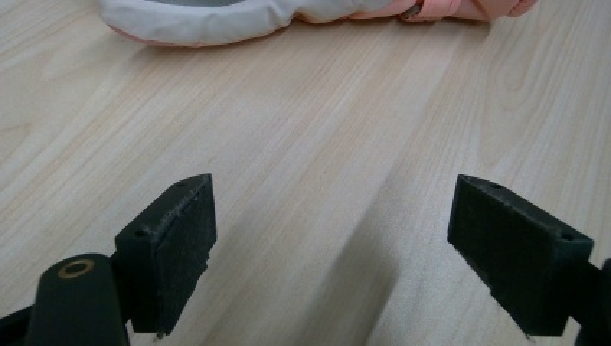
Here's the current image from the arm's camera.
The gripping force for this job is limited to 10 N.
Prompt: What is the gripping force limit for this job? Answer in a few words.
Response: 10 N

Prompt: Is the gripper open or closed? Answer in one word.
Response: Open

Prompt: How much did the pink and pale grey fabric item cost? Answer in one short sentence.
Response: I can't tell its price from the photo.

Prompt: Between the spot at (x=373, y=59) and the spot at (x=51, y=185), what's closest to the camera?
Response: the spot at (x=51, y=185)

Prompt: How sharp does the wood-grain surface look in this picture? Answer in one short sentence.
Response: The wood grain is visible but looks a little soft and grainy.

